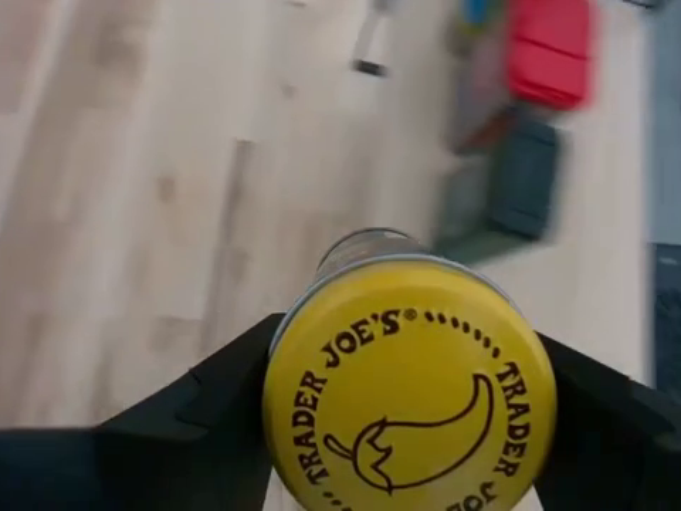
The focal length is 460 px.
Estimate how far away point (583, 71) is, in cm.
22.6
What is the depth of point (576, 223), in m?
0.305
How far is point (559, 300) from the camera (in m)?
0.293
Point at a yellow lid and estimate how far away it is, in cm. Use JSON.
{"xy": [409, 398], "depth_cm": 7.3}
